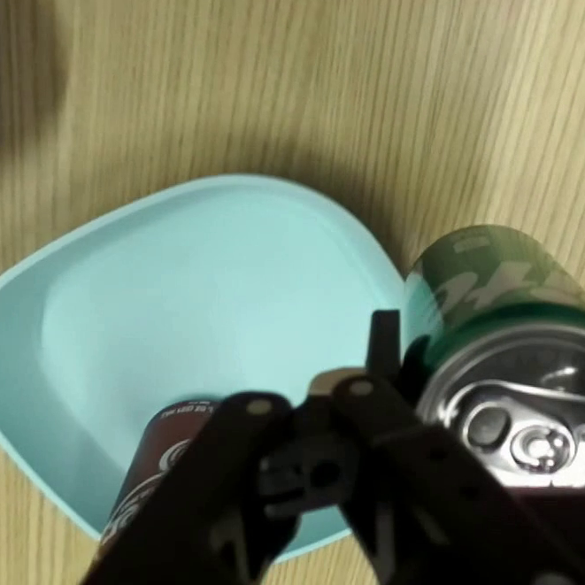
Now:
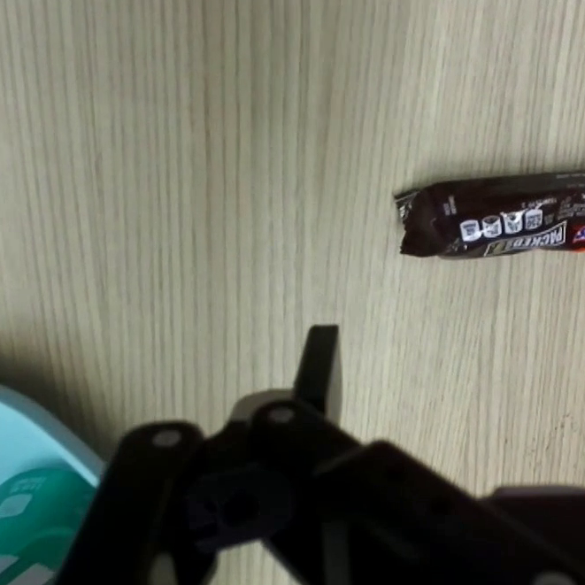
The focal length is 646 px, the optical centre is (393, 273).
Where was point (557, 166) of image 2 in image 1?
out of view
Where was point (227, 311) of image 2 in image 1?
[543, 160]
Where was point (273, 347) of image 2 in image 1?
[576, 201]
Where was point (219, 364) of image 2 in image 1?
[521, 213]
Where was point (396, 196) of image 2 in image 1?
out of view
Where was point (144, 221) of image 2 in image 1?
[493, 52]
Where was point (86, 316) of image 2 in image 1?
[410, 145]
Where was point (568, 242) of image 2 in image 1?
out of view
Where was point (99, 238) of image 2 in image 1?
[445, 64]
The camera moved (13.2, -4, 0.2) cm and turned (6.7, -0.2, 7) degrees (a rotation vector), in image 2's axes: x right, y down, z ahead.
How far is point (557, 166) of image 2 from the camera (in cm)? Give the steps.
In image 1: out of view, so can't triangulate
Depth ≈ 27.7 cm
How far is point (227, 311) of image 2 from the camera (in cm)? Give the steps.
In image 1: (543, 160)
Lens distortion: small
Corrected for the turn = (543, 160) rotated by (-6.7, 0.2, -7) degrees = (533, 219)
Parallax in x = 533 - 227 = 306 px
Pixels from centre = 533 - 393 = 140 px
Depth = (focal length · move right - pixels from centre · move ahead) / parallax = (646 · 13.2 - 140 · 0.2) / 306 = (8527.2 - 28) / 306 = 8499.2 / 306 = 27.8 cm
